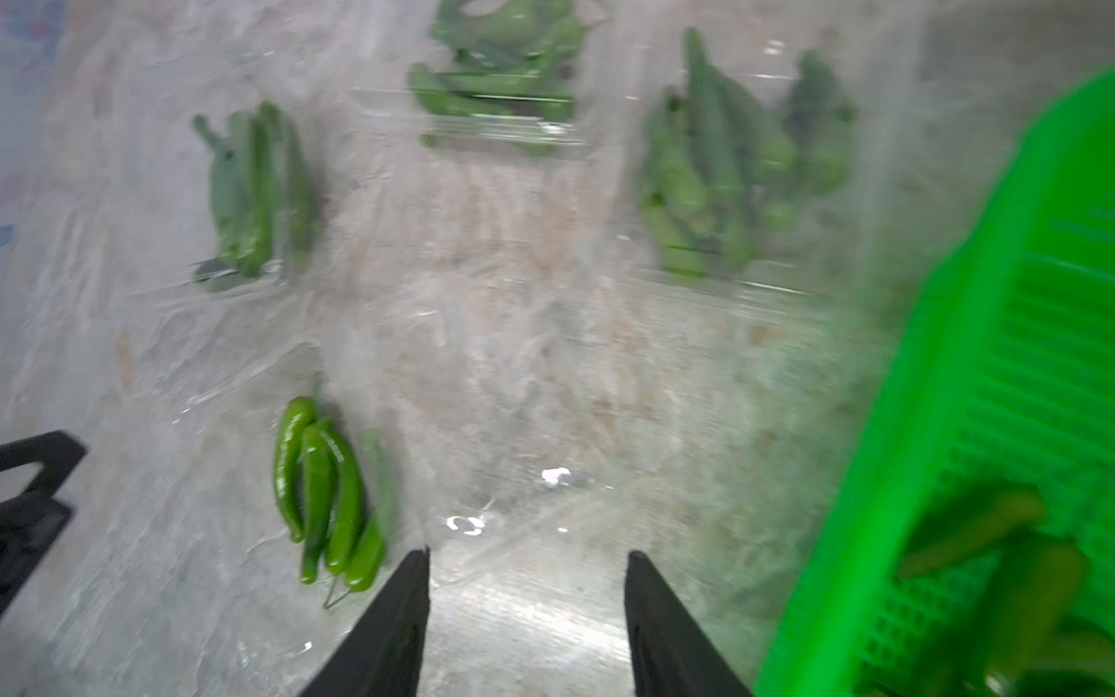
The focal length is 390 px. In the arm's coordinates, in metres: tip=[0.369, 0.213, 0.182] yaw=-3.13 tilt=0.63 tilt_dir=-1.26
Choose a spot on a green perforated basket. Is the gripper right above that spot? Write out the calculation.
Green perforated basket: at (996, 398)
Where the gripper would land: (593, 465)
Error right in the image ~ 0.217 m
Error up in the image ~ 0.041 m
Image right, in the arm's axes = (cos(yaw), sin(yaw)) = (cos(-3.13), sin(-3.13)) = (-1.000, -0.012)
Image up, in the arm's axes = (-sin(yaw), cos(yaw)) = (0.012, -1.000)
Move = error right * image right + error up * image up = 0.217 * (-1.000, -0.012) + 0.041 * (0.012, -1.000) = (-0.217, -0.044) m
Target = tip + move = (0.369, 0.213) + (-0.217, -0.044) = (0.152, 0.169) m
Distance to move = sqrt((-0.217)**2 + (-0.044)**2) = 0.221 m
Lined up (within 0.02 m)? 0.221 >= 0.02, so no
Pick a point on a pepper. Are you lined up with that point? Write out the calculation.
Pepper: at (319, 473)
Where the gripper would land: (593, 465)
Error right in the image ~ -0.194 m
Error up in the image ~ -0.009 m
Image right, in the arm's axes = (cos(yaw), sin(yaw)) = (cos(-3.13), sin(-3.13)) = (-1.000, -0.012)
Image up, in the arm's axes = (-sin(yaw), cos(yaw)) = (0.012, -1.000)
Move = error right * image right + error up * image up = -0.194 * (-1.000, -0.012) + (-0.009) * (0.012, -1.000) = (0.194, 0.011) m
Target = tip + move = (0.369, 0.213) + (0.194, 0.011) = (0.563, 0.224) m
Distance to move = sqrt(0.194**2 + 0.011**2) = 0.194 m
Lined up (within 0.02 m)? 0.194 >= 0.02, so no
